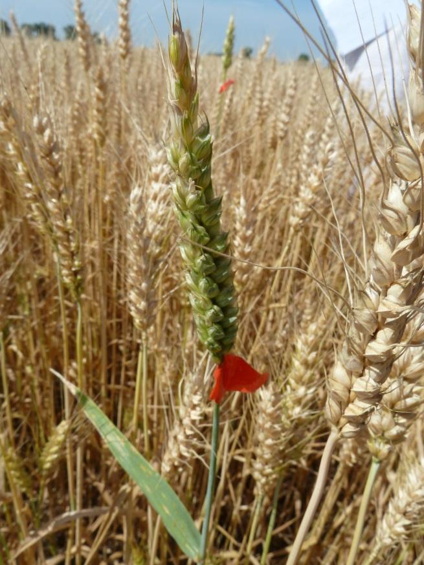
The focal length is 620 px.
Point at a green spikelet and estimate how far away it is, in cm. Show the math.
Location: (198, 208)
Edges: (175, 16), (219, 360)
Span in the image = √((219 − 175)² + (360 − 16)²) = 347 px
Actual span ≈ 9.1 cm
Depth = focal length × actual span / span in the image = 620 × 9.1 / 347 = 16.3 cm
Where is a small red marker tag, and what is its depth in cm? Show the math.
Location: (235, 377)
Edges: (215, 382), (267, 373)
Span in the image = √((267 − 215)² + (382 − 373)²) = 53 px
Actual span ≈ 1.6 cm
Depth = focal length × actual span / span in the image = 620 × 1.6 / 53 = 18.7 cm
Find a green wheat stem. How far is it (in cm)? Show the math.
Location: (210, 485)
Edges: (202, 562), (218, 404)
Span in the image = √((218 − 202)² + (562 − 404)²) = 159 px
Actual span ≈ 5.1 cm
Depth = focal length × actual span / span in the image = 620 × 5.1 / 159 = 19.9 cm
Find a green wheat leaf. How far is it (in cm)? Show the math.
Location: (144, 476)
Edges: (52, 370), (198, 554)
Span in the image = √((198 − 52)² + (554 − 370)²) = 235 px
Actual span ≈ 8.4 cm
Depth = focal length × actual span / span in the image = 620 × 8.4 / 235 = 22.2 cm
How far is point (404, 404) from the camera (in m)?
0.193
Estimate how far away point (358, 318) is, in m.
0.158
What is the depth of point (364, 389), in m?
0.162
